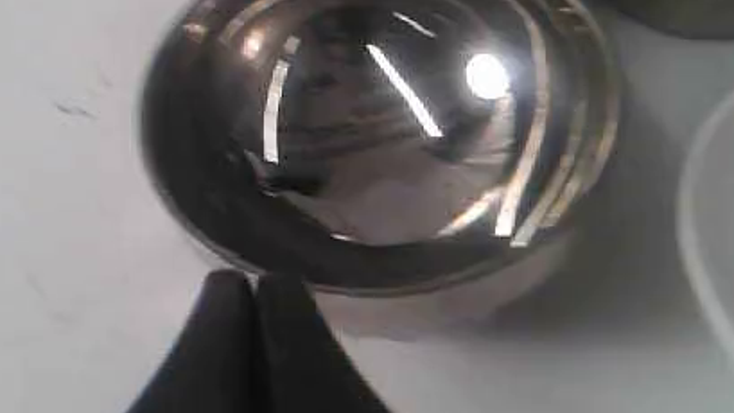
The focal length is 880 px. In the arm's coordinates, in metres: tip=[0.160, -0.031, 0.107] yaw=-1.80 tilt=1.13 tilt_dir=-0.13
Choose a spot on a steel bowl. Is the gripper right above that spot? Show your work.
Steel bowl: at (381, 108)
Going straight down, the gripper lands: below the image
Offset right in the image ≈ 0.022 m
Offset up in the image ≈ 0.114 m
Image right, in the arm's axes = (cos(yaw), sin(yaw)) = (cos(-1.80), sin(-1.80)) = (-0.227, -0.974)
Image up, in the arm's axes = (-sin(yaw), cos(yaw)) = (0.974, -0.227)
Move = offset right * image right + offset up * image up = 0.022 * (-0.227, -0.974) + 0.114 * (0.974, -0.227) = (0.106, -0.047) m
Target = tip + move = (0.160, -0.031) + (0.106, -0.047) = (0.266, -0.078) m
Distance to move = sqrt(0.106^2 + (-0.047)^2) = 0.116 m
Lined up (within 0.02 m)? 0.116 >= 0.02, so no
